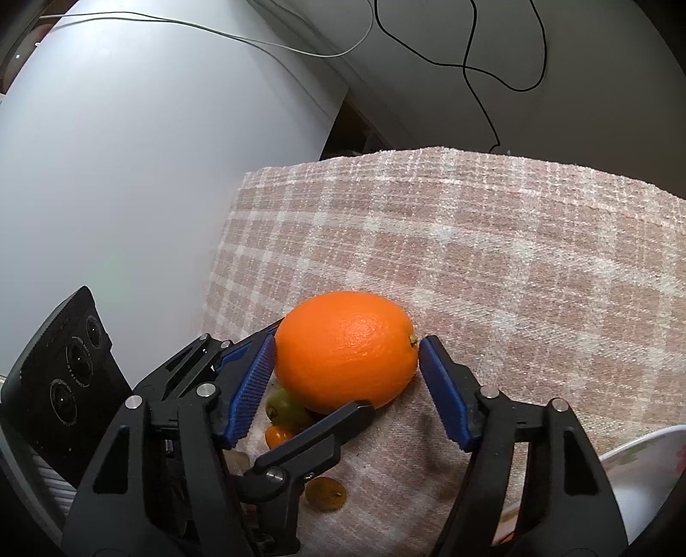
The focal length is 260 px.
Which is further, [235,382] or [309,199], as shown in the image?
[309,199]

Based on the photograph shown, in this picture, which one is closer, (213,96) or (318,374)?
(318,374)

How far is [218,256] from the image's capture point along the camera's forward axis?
0.954ft

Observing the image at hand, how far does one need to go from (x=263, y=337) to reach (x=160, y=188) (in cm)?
25.6

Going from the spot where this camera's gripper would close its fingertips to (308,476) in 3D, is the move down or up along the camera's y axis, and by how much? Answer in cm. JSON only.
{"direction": "down", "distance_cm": 3.9}

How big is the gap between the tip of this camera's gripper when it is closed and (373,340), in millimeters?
27

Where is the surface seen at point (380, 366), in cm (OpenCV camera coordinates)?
(1.4, 3.9, 10.3)

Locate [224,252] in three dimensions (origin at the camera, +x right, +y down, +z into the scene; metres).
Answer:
(-0.140, -0.021, 0.282)

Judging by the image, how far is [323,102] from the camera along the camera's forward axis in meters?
0.40

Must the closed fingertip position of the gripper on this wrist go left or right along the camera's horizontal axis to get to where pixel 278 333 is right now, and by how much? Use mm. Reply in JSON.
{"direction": "left", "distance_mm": 34}

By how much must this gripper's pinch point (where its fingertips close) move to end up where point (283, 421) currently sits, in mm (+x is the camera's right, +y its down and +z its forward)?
(-42, 63, 21)

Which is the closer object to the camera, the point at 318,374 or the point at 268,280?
the point at 318,374

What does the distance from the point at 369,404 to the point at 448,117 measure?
48.7cm

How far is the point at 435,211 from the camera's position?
14.6 centimetres

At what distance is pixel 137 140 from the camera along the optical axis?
201 millimetres

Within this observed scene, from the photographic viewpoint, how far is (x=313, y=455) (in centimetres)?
7.9

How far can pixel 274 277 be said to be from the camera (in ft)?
0.71

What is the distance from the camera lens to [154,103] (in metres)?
0.20

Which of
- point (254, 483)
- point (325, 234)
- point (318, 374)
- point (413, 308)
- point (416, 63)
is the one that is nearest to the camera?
point (254, 483)

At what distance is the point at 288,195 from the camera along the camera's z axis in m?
0.23

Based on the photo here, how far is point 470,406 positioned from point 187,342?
34.8 centimetres

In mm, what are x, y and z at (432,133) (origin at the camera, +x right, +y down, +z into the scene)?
(181, -284, 473)

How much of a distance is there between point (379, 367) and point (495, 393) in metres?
0.05

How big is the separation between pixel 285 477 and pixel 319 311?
0.240 feet

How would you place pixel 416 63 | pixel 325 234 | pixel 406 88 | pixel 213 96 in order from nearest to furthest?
pixel 325 234, pixel 213 96, pixel 416 63, pixel 406 88

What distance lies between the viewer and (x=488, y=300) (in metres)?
0.12

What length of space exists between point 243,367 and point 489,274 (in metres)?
0.12
